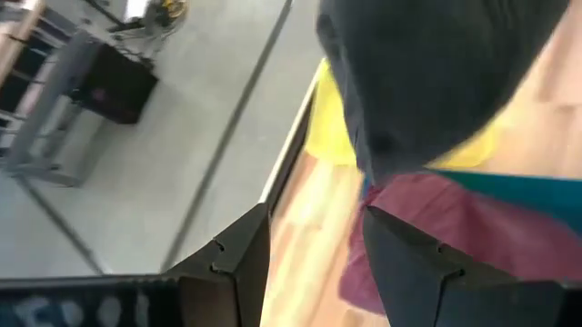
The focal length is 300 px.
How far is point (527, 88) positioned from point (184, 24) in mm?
2868

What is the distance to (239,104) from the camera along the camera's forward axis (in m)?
1.965

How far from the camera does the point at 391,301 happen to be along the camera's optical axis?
8.3 cm

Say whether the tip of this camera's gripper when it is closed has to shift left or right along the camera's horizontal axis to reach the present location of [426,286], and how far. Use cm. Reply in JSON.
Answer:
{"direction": "right", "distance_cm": 2.0}

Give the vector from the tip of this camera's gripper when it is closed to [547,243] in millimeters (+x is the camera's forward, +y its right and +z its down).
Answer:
(196, 257, 62)

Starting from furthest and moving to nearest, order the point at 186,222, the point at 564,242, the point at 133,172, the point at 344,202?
the point at 133,172 > the point at 186,222 > the point at 344,202 > the point at 564,242

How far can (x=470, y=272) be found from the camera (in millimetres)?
61

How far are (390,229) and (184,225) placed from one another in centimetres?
193.2

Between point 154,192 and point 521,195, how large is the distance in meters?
2.164

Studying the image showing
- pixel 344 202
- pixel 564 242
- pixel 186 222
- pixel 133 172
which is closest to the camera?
pixel 564 242

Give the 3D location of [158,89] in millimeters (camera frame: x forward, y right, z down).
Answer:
(2499, -1150, -658)

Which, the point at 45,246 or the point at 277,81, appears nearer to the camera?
the point at 277,81

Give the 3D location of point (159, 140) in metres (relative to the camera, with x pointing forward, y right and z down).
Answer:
(2.256, -1.030, -0.201)

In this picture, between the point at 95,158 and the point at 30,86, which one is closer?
the point at 30,86

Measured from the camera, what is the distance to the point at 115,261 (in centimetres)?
206.0

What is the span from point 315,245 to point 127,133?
2.507 m

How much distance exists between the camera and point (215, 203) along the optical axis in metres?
1.784

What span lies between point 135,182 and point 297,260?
2122 millimetres

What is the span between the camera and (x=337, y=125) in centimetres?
52.6

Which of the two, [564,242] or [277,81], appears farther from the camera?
[277,81]

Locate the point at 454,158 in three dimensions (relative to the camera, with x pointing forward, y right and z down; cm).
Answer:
(42.0, 23.1, -1.1)

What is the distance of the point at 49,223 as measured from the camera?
8.733 feet

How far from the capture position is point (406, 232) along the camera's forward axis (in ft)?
0.268

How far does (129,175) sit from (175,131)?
54.0cm

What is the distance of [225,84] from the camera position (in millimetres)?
2107

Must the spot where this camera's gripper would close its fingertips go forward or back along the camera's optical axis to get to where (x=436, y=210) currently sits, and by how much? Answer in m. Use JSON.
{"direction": "forward", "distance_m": 0.187}

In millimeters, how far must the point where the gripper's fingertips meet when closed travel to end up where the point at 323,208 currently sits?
389
